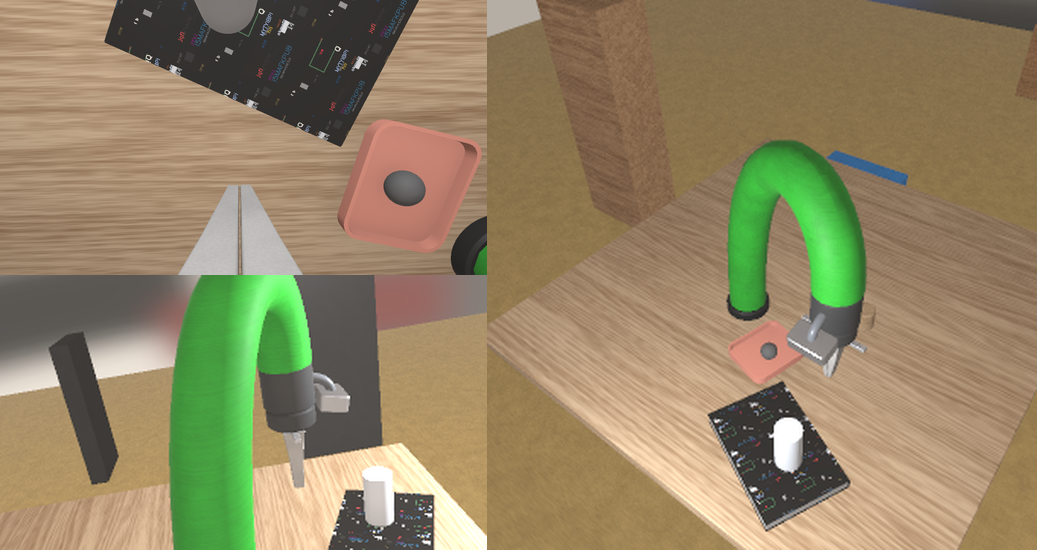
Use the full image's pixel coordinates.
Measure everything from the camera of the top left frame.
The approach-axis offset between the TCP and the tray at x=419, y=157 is 10.8 centimetres.
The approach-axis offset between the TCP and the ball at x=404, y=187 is 7.8 centimetres.
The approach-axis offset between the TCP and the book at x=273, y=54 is 8.7 centimetres.
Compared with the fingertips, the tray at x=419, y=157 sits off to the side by 17.9 centimetres right.
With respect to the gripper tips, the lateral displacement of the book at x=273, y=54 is 2.8 centimetres right.
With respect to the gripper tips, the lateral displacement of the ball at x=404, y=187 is 14.6 centimetres right.
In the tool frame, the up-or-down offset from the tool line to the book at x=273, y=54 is 8.6 centimetres up.
